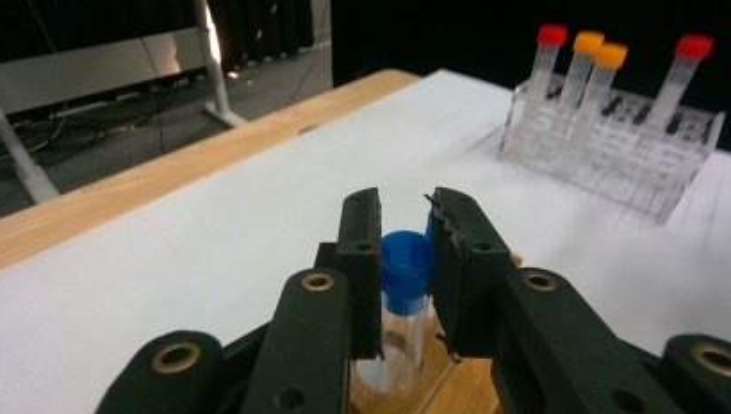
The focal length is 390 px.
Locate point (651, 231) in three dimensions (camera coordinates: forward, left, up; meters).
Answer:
(0.315, -0.236, -0.020)

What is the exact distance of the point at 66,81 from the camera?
1.33 metres

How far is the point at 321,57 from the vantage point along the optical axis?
2497 mm

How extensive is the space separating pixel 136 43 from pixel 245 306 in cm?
155.8

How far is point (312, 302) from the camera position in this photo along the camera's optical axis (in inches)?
2.52

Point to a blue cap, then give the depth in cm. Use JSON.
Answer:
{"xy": [405, 263], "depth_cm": 9.2}

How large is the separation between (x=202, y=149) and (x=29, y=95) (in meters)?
1.30

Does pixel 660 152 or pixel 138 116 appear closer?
pixel 660 152

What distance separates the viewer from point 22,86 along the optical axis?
1257 millimetres

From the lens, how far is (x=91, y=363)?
0.692 ft

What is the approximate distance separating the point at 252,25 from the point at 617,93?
2.22 meters

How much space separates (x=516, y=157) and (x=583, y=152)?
2.38 inches

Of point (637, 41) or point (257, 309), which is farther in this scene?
point (637, 41)

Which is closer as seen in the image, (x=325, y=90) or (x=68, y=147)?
(x=68, y=147)

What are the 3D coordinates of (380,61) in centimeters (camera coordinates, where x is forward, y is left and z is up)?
(148.5, -5.8, 55.8)

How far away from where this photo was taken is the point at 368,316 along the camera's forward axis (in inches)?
3.19

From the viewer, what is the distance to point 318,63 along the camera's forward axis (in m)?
2.42

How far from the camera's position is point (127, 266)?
0.875ft
